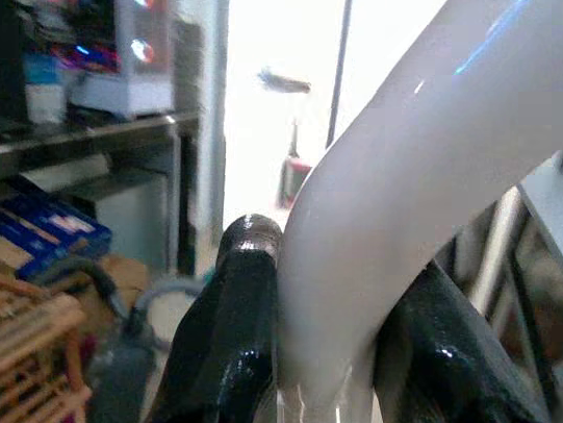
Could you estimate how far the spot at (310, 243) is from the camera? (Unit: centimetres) 6.2
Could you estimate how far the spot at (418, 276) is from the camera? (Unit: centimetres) 6.7
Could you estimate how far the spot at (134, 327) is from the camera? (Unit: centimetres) 94.2
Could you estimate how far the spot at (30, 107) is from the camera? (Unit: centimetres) 90.9
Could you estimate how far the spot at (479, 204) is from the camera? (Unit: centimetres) 6.1
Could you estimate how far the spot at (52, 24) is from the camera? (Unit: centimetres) 107.3
